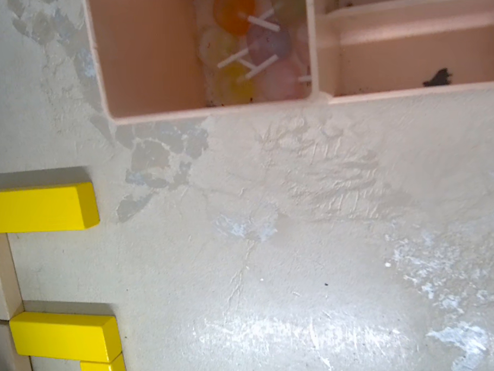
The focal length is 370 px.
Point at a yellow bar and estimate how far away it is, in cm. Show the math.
Position in the image: (44, 207)
Opposite edges: (36, 187), (41, 231)
Apparent size = sqrt((41 - 36)^2 + (231 - 187)^2) = 44 px
Physical size: about 3.1 cm
Distance = focal length * physical size / apparent size = 370 * 3.1 / 44 = 26.1 cm
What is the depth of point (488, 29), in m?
0.171
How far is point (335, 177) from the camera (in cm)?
22.2
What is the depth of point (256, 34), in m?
0.200
